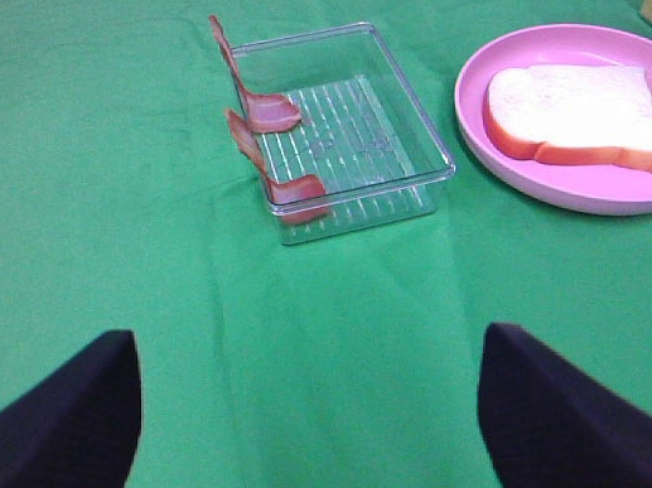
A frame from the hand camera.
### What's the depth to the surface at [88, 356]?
10.3 centimetres

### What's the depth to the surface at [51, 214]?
47.2 centimetres

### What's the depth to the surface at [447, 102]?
54.2 centimetres

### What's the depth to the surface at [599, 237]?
45.0 centimetres

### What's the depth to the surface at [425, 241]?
45.0 centimetres

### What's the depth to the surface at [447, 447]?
36.3 centimetres

